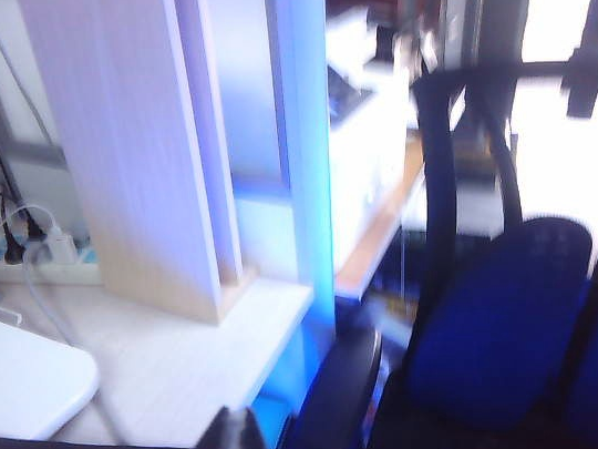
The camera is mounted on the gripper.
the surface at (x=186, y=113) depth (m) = 0.548
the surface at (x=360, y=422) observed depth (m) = 0.680
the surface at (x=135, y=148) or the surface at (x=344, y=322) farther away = surface at (x=344, y=322)
